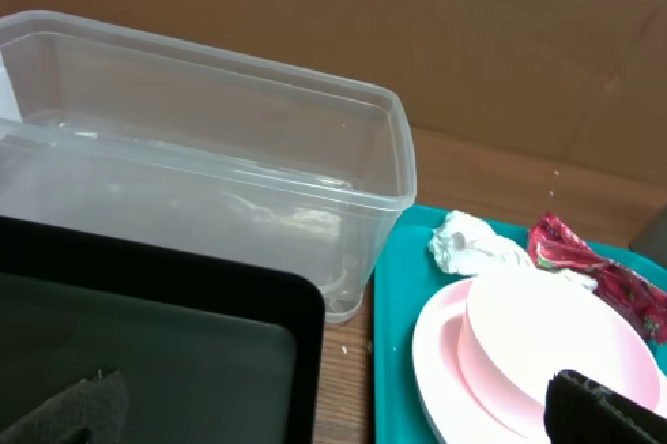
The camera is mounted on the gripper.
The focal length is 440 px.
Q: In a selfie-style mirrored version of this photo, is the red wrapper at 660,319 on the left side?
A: yes
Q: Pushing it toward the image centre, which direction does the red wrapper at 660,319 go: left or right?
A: left
